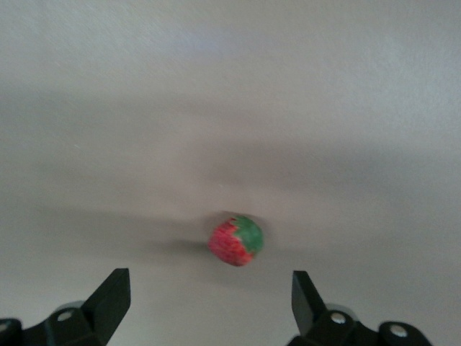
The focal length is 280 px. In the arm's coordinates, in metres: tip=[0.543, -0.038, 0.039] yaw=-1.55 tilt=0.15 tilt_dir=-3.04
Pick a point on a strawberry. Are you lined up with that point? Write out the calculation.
Strawberry: pixel (235, 241)
Where the gripper would land: (215, 254)
Error right in the picture ≈ 0.013 m
Error up in the picture ≈ 0.011 m
Picture right, in the arm's axes = (cos(yaw), sin(yaw)) = (cos(-1.55), sin(-1.55)) = (0.021, -1.000)
Picture up, in the arm's axes = (-sin(yaw), cos(yaw)) = (1.000, 0.021)
Move = error right · picture right + error up · picture up = 0.013 · (0.021, -1.000) + 0.011 · (1.000, 0.021) = (0.011, -0.013) m
Target = tip + move = (0.543, -0.038) + (0.011, -0.013) = (0.554, -0.051) m
Length of the move = √(0.011² + (-0.013)²) = 0.017 m
Lined up (within 0.02 m)? 0.017 < 0.02, so yes
